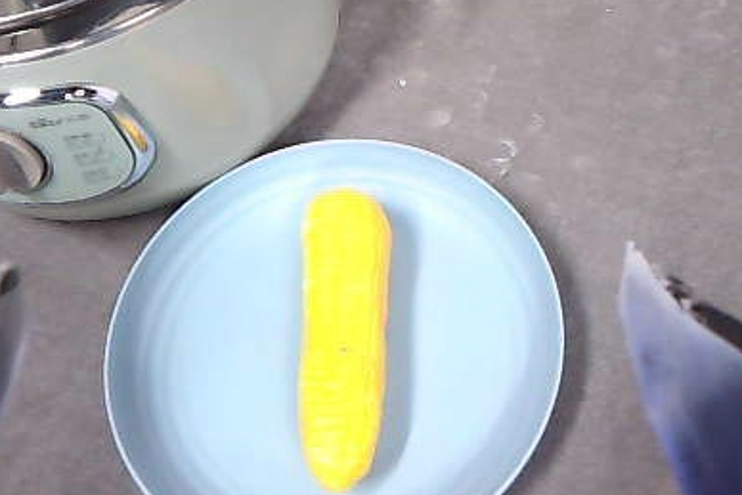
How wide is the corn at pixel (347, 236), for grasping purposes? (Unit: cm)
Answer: 3.4 centimeters
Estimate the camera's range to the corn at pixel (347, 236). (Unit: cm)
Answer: 38.2 centimeters
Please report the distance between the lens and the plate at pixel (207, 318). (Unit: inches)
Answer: 16.0 inches
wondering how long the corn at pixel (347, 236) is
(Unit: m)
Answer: 0.128 meters
